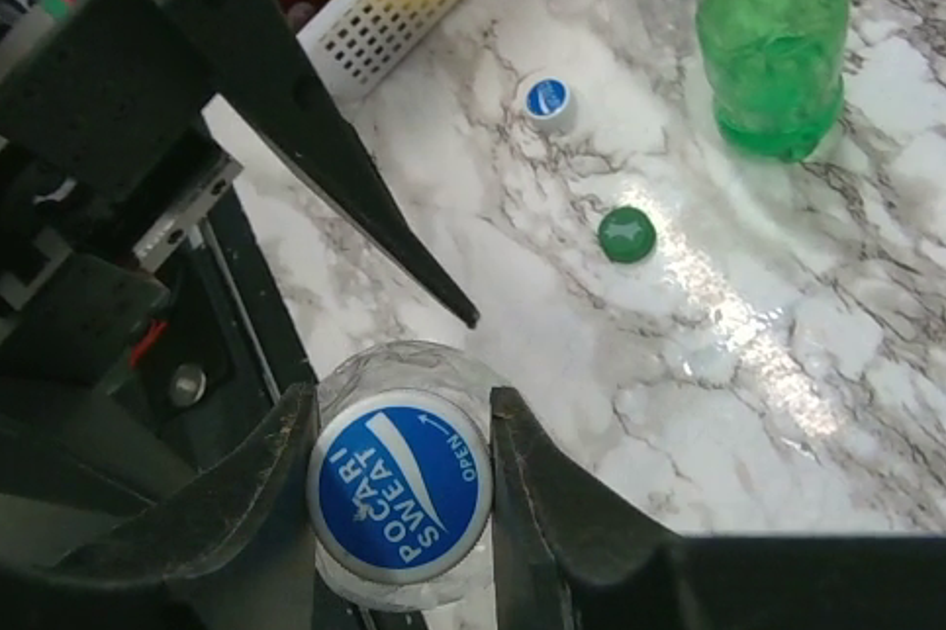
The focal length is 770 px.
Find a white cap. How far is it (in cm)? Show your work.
Pixel: (547, 98)
Edge pixels: (549, 77), (549, 132)
Size in the image = 132 − 77 = 55 px
True size ≈ 3.3 cm
Depth = focal length × true size ÷ size in the image = 770 × 3.3 ÷ 55 = 46.2 cm
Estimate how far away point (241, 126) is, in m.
0.583
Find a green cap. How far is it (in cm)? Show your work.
Pixel: (625, 231)
Edge pixels: (614, 210), (638, 259)
Size in the image = √((638 − 614)² + (259 − 210)²) = 55 px
True size ≈ 3.0 cm
Depth = focal length × true size ÷ size in the image = 770 × 3.0 ÷ 55 = 42.0 cm
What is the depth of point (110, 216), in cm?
22.1
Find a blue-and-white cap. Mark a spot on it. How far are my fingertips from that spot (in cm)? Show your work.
Where the fingertips would meet: at (410, 401), depth ≈ 14.9 cm
Blue-and-white cap: at (400, 482), depth ≈ 11.6 cm
Forward = object depth − fingertip depth = 11.6 − 14.9 = -3.3 cm
Right of the fingertips ≈ 0.0 cm
Down from the fingertips ≈ 0.8 cm
Straight-line distance = √(forward² + right² + down²) = √((-3.3)² + 0.0² + 0.8²) = 3.4 cm
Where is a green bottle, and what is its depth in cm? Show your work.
Pixel: (774, 6)
Edge pixels: (697, 16), (846, 26)
Size in the image = √((846 − 697)² + (26 − 16)²) = 149 px
True size ≈ 5.9 cm
Depth = focal length × true size ÷ size in the image = 770 × 5.9 ÷ 149 = 30.5 cm
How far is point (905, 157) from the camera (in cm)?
37.9
